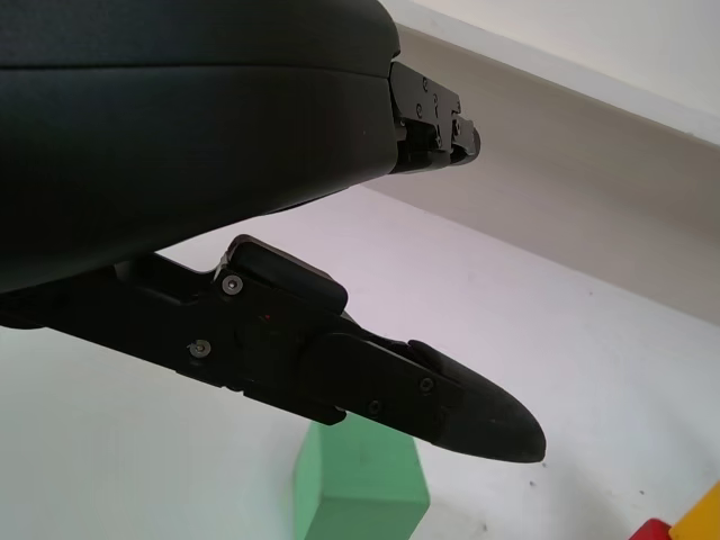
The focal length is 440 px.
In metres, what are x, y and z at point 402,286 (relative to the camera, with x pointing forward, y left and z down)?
(0.436, -0.043, 0.019)

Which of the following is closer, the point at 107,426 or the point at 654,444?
the point at 107,426

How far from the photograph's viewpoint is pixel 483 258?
531mm

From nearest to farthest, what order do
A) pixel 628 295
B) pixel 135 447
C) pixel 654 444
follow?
pixel 135 447 < pixel 654 444 < pixel 628 295

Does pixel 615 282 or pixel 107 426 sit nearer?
pixel 107 426

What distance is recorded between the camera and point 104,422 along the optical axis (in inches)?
9.32

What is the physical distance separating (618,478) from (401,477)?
0.199 m

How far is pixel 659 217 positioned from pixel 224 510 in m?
0.571

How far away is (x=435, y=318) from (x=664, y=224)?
0.347 meters

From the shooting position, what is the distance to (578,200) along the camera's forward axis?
1.787 feet

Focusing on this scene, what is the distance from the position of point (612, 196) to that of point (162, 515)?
0.560 m

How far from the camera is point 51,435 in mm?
223

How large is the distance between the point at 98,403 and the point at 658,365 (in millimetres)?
495

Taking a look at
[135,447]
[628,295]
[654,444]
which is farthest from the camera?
[628,295]

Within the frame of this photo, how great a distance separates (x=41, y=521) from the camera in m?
0.193

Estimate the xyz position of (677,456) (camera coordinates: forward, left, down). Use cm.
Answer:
(34.7, -25.3, 15.1)

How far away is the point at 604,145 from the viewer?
52.7 cm

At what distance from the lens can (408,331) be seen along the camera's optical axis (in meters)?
0.383

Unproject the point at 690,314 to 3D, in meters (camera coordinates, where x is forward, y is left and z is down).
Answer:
(0.562, -0.426, 0.062)

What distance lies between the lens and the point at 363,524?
206mm

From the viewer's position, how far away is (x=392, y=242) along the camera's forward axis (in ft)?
1.638

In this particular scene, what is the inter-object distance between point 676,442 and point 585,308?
0.167 m
